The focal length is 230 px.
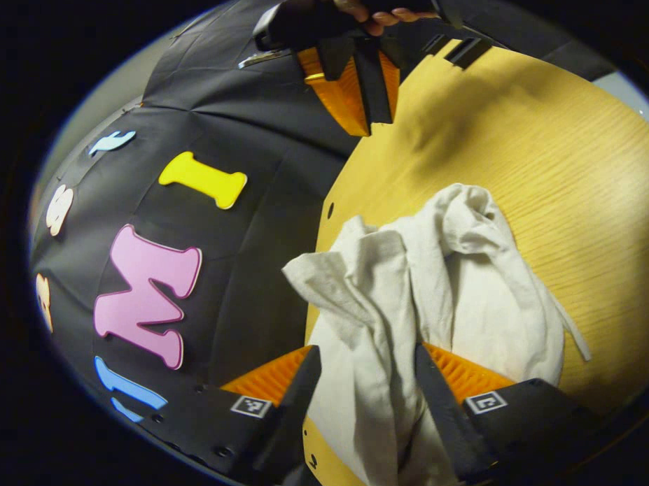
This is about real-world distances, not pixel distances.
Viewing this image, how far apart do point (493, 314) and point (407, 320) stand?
0.183 feet

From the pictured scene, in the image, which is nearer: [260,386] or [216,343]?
[260,386]

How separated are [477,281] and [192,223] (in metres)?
0.626

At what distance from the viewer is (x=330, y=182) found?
2.301 feet

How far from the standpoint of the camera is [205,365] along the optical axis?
0.435m

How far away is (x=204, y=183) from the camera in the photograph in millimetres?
573

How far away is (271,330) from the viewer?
52.5cm

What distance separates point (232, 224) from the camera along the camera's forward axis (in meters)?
0.581

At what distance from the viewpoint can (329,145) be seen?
2.380 feet

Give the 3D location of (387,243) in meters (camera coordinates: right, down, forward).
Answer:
(0.045, 0.000, 0.154)

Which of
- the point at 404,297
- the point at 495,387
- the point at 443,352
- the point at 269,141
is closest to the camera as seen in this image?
the point at 495,387

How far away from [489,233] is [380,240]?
0.076 meters

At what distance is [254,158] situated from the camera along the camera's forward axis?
0.640 m

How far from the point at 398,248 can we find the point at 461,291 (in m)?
0.056

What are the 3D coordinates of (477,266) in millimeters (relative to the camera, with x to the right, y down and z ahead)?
(92, 16, 111)

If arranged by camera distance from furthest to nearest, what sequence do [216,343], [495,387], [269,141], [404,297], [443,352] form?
[269,141], [216,343], [404,297], [443,352], [495,387]

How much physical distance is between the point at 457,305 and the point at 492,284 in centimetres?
2.8

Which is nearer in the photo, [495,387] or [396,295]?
[495,387]

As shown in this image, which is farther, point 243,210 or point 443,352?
point 243,210

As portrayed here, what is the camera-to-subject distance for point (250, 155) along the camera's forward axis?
63.8cm

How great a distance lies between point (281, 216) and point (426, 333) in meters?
0.569

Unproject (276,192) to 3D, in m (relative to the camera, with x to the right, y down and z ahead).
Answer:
(-0.147, -0.168, 0.642)

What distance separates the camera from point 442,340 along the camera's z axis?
112mm
